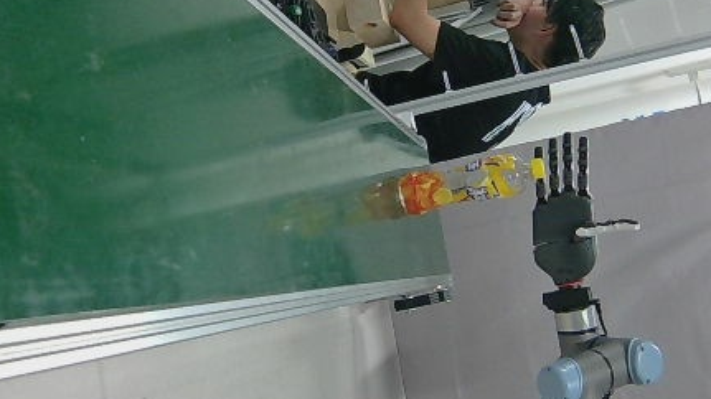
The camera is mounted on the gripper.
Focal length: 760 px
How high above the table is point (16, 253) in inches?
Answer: Its height is 0.0 inches.
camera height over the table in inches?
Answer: It's 7.9 inches up.
